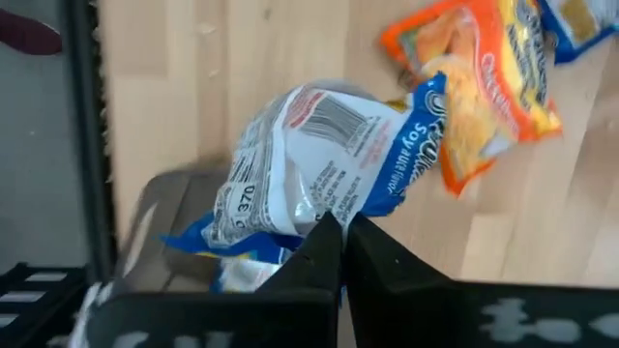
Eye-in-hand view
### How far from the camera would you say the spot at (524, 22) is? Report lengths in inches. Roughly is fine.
9in.

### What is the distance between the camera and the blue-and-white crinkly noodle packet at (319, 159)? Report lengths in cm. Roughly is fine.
I'd estimate 11cm.

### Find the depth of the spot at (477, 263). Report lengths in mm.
It's 305mm away.

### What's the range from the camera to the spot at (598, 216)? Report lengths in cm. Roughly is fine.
The spot at (598, 216) sits about 30cm away.

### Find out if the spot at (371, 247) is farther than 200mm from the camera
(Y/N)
N

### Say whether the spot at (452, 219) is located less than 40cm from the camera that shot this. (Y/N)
Y

